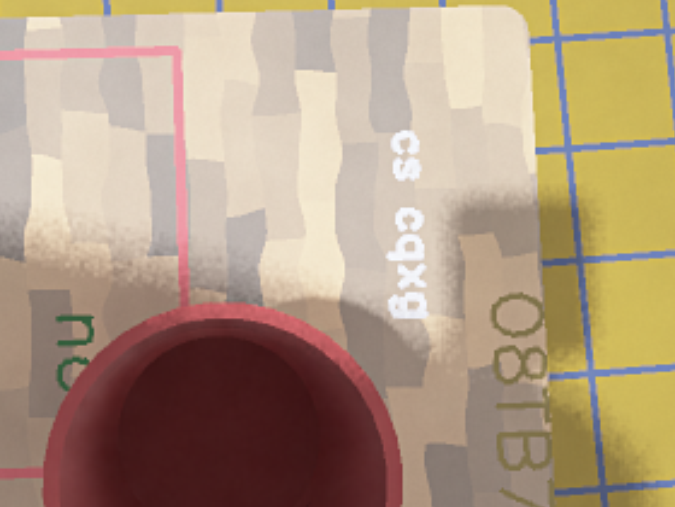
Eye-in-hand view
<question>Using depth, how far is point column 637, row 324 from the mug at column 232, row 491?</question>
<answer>13.7 cm</answer>
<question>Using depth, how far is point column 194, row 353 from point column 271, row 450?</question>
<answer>3.8 cm</answer>
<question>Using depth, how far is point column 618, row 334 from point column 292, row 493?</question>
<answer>11.4 cm</answer>
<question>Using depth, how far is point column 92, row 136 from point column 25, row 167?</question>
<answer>2.3 cm</answer>
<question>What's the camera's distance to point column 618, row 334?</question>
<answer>29.0 cm</answer>
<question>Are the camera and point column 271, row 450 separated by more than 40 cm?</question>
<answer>no</answer>
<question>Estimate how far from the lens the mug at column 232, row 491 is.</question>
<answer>26.3 cm</answer>
